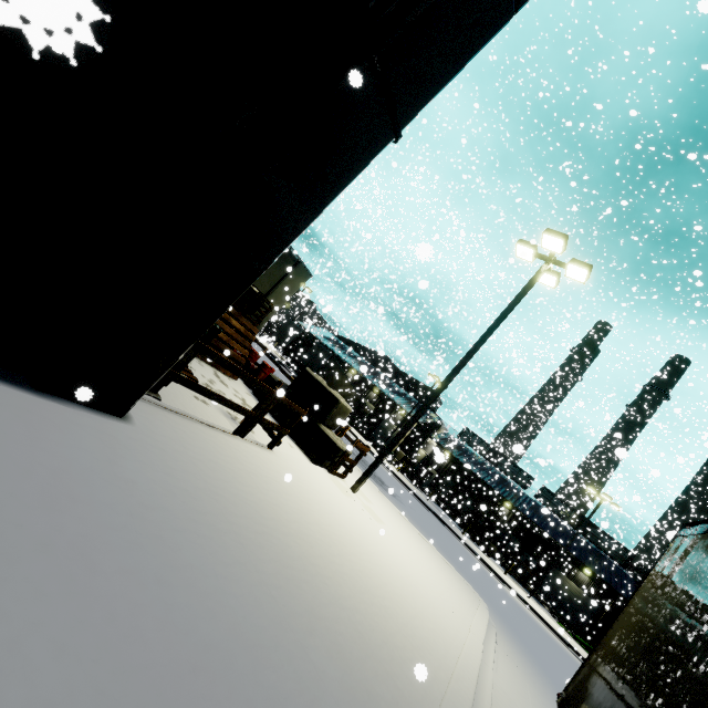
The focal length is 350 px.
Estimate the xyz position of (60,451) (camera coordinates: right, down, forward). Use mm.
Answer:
(-2424, 808, 2922)

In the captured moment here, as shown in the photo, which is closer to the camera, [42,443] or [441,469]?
[42,443]

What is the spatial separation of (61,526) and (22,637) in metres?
0.79

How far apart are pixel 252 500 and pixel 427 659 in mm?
3270

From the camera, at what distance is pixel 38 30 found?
0.42 m

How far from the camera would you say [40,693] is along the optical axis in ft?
5.24

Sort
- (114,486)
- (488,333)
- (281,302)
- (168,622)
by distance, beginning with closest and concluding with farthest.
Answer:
1. (168,622)
2. (114,486)
3. (488,333)
4. (281,302)

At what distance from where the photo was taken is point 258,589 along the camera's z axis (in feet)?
11.1

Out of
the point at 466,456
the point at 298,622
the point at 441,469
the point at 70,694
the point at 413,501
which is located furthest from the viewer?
the point at 441,469

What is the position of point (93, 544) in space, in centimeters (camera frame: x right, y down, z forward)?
(-180, 132, 244)

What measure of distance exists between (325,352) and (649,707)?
34.2m

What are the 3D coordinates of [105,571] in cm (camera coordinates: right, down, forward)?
(-164, 144, 234)

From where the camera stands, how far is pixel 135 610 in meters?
2.27

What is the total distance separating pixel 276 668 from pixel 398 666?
2207mm

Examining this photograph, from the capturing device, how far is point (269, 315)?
15227 mm

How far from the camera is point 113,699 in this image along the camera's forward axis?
180 cm

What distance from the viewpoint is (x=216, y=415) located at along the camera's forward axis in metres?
7.37

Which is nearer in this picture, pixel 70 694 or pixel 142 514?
pixel 70 694

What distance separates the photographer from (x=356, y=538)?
23.4ft

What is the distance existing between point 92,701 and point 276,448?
706cm

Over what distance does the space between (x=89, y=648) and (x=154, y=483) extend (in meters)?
1.74

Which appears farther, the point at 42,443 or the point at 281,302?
the point at 281,302

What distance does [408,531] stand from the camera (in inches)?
477
